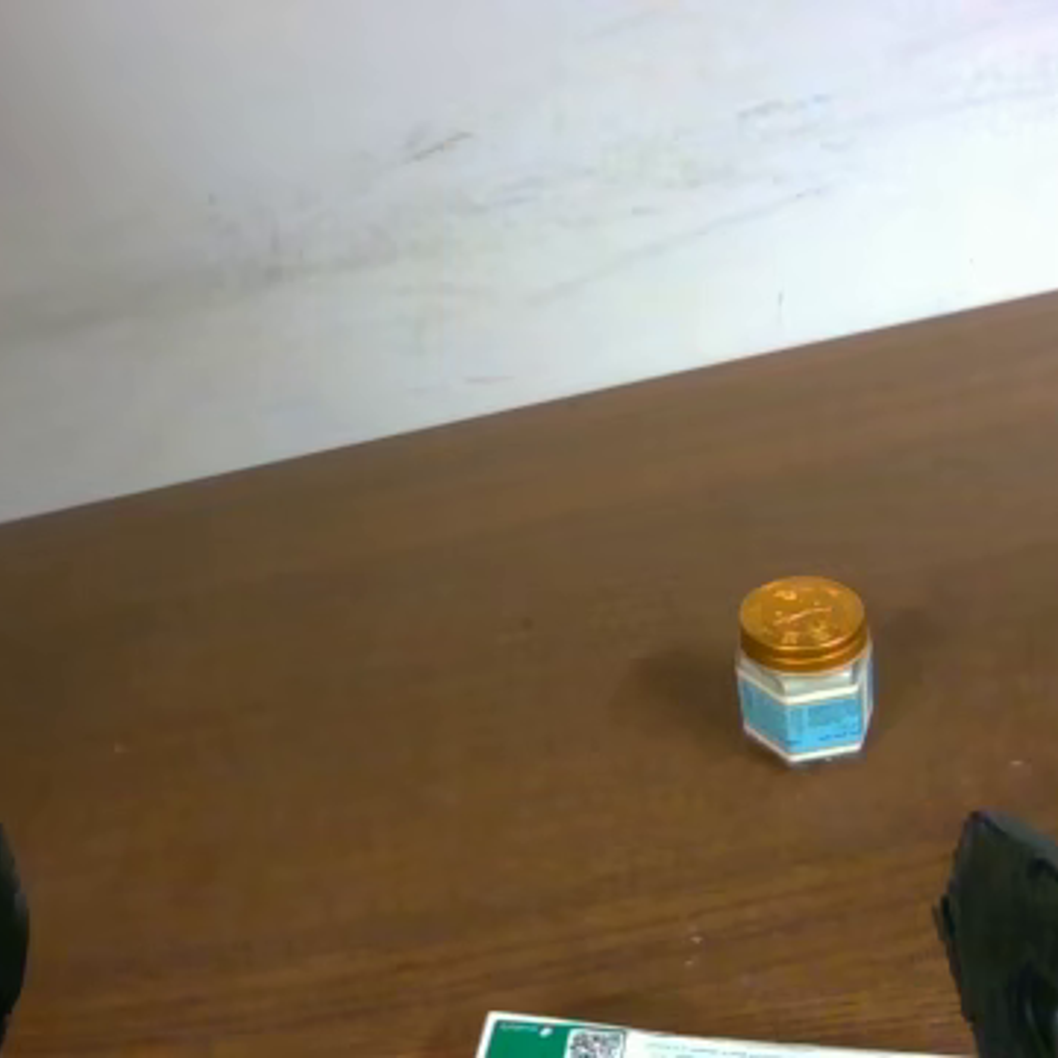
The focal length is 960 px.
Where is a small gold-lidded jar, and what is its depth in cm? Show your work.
Position in the image: (806, 674)
Opposite edges: (798, 576), (809, 758)
Apparent size = √((809 − 798)² + (758 − 576)²) = 182 px
Actual size ≈ 6.0 cm
Depth = focal length × actual size / apparent size = 960 × 6.0 / 182 = 31.6 cm
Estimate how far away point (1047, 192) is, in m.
0.567
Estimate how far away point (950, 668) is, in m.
0.342
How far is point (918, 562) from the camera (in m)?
0.397
